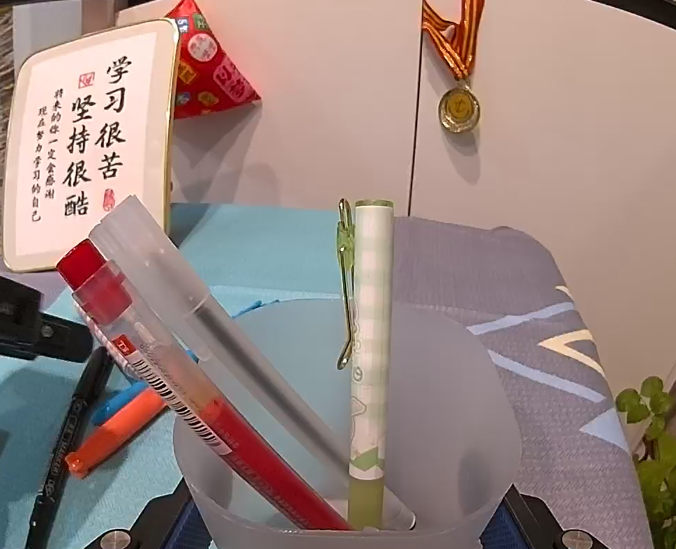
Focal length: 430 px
i need the depth for point (593, 160)
A. 149.3 cm
B. 72.4 cm
C. 50.5 cm
D. 104.0 cm
C. 50.5 cm

How far is point (40, 386) away from point (31, 190)?
A. 23.1 cm
B. 11.9 cm
A. 23.1 cm

Estimate the real-world distance between point (593, 160) and point (597, 144).
A. 5.1 cm
B. 2.4 cm
B. 2.4 cm

